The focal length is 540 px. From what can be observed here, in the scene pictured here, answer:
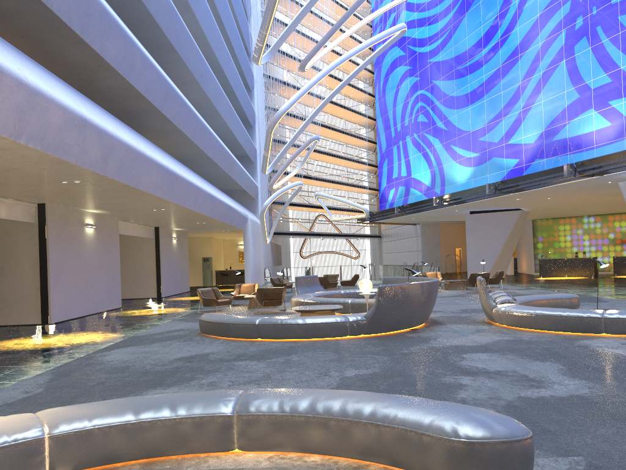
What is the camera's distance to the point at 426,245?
149ft

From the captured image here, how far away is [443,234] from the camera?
151 feet

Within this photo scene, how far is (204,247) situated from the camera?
3870 cm

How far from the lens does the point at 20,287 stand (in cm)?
1536

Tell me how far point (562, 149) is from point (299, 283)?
12.8 meters

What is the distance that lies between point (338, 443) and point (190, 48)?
17.7 meters

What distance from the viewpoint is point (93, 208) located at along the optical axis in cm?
1749

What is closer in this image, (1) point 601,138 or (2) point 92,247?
(2) point 92,247

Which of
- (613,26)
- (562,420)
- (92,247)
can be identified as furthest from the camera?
(613,26)

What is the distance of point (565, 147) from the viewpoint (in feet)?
73.7

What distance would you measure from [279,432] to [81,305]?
14.9 meters

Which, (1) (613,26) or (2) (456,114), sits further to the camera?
(2) (456,114)

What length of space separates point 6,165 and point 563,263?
29.5 meters

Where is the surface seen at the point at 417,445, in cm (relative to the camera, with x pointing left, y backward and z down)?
(-70, -361, 128)

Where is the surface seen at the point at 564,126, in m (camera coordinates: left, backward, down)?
(-10.45, -22.50, -5.27)

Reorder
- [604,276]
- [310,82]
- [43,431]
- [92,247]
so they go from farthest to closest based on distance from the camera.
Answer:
[604,276] → [310,82] → [92,247] → [43,431]

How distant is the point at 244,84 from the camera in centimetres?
3880

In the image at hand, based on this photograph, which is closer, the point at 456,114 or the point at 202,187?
the point at 202,187

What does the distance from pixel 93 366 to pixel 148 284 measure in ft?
60.3

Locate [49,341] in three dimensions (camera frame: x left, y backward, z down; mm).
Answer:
(5637, -11605, 1888)

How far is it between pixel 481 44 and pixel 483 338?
22615mm

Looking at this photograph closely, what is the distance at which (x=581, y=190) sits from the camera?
2393 cm

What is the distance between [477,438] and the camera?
340 cm
